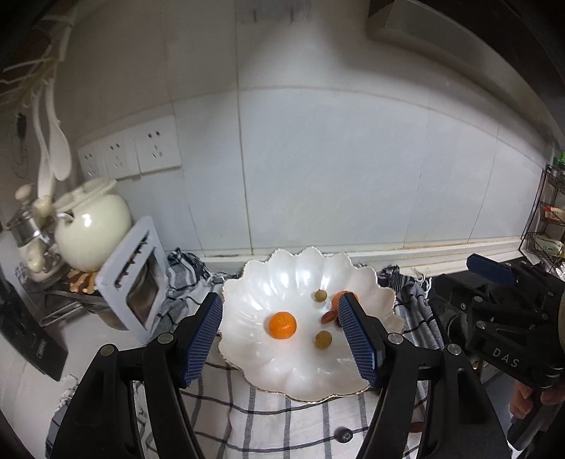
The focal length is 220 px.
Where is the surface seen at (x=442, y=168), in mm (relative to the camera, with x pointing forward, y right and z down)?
(334, 334, -146)

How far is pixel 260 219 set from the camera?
0.397 metres

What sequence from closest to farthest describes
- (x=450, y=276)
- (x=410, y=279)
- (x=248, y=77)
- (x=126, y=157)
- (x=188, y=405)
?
(x=188, y=405) < (x=248, y=77) < (x=126, y=157) < (x=410, y=279) < (x=450, y=276)

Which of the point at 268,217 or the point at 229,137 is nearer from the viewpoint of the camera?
the point at 229,137

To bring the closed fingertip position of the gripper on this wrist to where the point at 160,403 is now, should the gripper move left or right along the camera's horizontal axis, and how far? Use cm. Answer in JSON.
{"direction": "left", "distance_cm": 3.6}

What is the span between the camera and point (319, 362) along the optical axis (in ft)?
0.933

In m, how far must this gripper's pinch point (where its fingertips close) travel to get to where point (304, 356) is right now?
0.220

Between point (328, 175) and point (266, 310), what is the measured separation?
0.256m

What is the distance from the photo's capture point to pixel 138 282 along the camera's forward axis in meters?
0.316

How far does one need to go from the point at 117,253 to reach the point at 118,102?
0.875 ft

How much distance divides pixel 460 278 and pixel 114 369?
2.010 feet

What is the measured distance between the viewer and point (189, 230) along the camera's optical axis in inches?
15.98

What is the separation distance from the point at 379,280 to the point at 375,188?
0.183m

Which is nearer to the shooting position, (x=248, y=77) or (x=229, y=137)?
(x=248, y=77)

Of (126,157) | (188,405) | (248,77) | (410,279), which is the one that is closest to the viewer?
(188,405)

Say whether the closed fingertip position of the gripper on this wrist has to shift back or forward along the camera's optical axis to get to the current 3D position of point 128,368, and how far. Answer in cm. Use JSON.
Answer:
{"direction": "back", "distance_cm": 7.2}

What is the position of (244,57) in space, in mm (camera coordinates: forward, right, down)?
(234, -52, -271)

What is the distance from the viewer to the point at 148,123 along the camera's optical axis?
27.6 centimetres

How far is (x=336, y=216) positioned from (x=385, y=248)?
15.1cm

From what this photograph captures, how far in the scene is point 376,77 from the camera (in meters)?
0.248

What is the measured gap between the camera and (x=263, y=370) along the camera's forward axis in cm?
26.2

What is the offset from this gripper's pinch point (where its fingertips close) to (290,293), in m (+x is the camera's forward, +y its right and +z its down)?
(0.263, 0.020, 0.065)

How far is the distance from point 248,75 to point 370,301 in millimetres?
418

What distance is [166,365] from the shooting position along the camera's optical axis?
0.061 m

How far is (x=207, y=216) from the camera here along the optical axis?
0.389 m

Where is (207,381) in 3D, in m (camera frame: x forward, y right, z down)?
(0.262, -0.108, 0.212)

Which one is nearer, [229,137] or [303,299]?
[229,137]
